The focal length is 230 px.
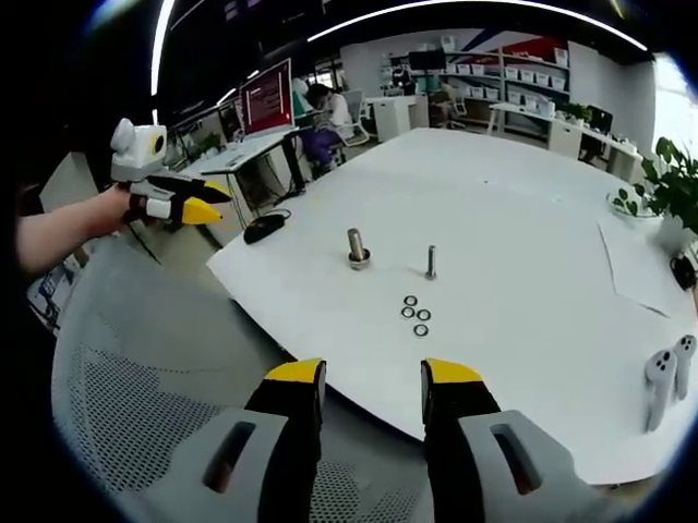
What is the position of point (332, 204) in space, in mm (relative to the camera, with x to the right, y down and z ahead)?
(-79, -137, 552)

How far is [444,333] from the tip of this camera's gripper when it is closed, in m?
0.165

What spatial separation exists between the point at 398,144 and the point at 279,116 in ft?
1.612

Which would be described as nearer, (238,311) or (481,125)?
(238,311)

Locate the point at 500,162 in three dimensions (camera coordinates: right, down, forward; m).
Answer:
(0.450, -0.323, 0.620)

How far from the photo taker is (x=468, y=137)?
0.865m

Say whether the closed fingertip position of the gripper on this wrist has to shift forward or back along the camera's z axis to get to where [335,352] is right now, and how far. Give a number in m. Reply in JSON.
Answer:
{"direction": "forward", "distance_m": 0.143}

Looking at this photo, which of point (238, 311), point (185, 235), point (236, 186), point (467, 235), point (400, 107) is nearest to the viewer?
point (238, 311)

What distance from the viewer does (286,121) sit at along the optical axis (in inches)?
23.25

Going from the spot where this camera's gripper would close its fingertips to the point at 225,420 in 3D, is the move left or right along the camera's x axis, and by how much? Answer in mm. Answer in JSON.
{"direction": "left", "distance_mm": 56}

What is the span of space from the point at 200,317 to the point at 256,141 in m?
0.610

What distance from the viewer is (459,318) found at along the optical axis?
27.3 cm

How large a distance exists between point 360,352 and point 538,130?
17.530 ft

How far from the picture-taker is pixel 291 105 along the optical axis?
0.553m

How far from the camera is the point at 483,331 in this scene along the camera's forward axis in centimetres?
25.1

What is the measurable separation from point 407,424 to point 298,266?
1.024 feet

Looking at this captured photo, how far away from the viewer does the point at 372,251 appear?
1.309ft

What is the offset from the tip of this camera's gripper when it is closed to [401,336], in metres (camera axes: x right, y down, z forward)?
(0.035, 0.039, 0.145)

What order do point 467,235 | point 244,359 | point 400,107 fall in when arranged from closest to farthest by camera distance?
point 244,359 < point 467,235 < point 400,107

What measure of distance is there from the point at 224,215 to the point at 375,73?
16.749 ft

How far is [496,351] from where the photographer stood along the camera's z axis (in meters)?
0.228

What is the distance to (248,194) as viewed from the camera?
7.162 feet

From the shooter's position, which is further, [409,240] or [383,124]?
[383,124]

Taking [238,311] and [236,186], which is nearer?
[238,311]

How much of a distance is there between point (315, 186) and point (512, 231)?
0.538 m

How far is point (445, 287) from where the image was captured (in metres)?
0.315

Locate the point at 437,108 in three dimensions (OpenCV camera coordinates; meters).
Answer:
(1.335, -2.762, 3.377)
